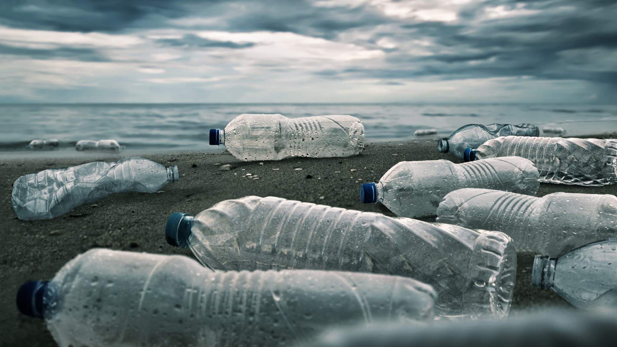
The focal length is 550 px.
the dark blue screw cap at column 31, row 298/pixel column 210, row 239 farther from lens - Pixel column 210, row 239.
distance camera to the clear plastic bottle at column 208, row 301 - 17.9 inches.
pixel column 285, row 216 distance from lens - 25.7 inches.
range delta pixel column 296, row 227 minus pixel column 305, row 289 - 7.7 inches.
